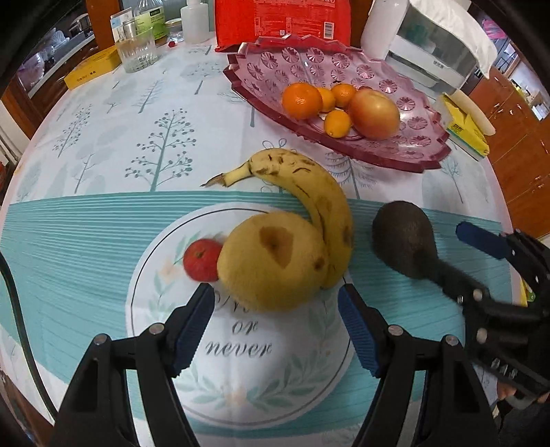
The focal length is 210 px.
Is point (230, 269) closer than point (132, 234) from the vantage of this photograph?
Yes

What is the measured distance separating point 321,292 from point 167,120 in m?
0.265

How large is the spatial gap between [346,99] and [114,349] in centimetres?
31.3

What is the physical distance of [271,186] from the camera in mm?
197

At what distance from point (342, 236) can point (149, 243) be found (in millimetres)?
166

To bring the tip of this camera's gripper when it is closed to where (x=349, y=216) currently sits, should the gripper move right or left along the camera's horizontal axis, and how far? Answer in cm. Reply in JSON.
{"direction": "right", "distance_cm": 6.2}

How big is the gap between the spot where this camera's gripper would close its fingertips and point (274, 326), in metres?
0.048

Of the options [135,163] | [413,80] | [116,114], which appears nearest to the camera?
[135,163]

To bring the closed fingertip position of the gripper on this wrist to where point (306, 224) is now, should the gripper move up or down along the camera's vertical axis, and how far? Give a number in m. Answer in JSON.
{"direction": "up", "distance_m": 0.040}

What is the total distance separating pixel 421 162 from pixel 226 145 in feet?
0.638

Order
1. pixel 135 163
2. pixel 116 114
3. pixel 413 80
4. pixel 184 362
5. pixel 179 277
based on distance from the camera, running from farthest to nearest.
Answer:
pixel 413 80 → pixel 116 114 → pixel 135 163 → pixel 179 277 → pixel 184 362

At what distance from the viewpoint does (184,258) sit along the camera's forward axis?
0.478ft

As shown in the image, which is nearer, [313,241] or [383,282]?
[313,241]

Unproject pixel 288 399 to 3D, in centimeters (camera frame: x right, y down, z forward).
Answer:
(1.2, 14.0, 13.7)

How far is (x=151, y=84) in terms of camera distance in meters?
0.244

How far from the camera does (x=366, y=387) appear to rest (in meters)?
0.144

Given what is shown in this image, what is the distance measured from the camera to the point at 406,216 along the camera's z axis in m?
0.144

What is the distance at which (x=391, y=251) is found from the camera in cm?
15.2

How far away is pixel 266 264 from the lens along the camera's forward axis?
116mm

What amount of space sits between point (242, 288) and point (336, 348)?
0.106 meters

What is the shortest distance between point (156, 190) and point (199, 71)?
239 mm

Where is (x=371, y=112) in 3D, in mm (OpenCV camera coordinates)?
(106, -130, 185)

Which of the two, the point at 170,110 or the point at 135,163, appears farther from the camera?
the point at 170,110

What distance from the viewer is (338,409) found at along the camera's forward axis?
13.5 centimetres

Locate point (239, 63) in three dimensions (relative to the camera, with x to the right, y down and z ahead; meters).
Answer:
(-0.037, -0.186, 0.175)

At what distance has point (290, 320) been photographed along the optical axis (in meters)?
0.160

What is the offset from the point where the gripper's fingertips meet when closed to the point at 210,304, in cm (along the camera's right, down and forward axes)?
(-3.4, 0.4, -2.4)
